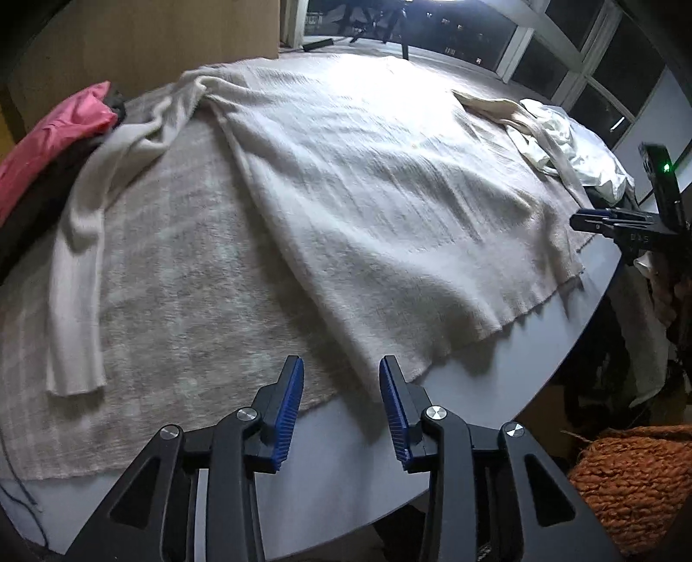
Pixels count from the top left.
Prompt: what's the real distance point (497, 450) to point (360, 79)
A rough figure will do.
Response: 45 cm

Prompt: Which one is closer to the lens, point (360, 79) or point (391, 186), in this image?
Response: Point (391, 186) is the nearer one.

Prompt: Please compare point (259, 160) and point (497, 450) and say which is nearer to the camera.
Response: Point (497, 450), I think.

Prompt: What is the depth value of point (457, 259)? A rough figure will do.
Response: That's 19 cm.

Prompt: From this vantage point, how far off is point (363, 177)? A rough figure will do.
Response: Point (363, 177) sits about 20 cm away.

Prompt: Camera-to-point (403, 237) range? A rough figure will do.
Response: Somewhere near 19 cm.

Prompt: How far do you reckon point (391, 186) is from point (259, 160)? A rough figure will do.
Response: Approximately 11 cm.

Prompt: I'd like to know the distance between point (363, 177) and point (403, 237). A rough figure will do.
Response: Approximately 6 cm.

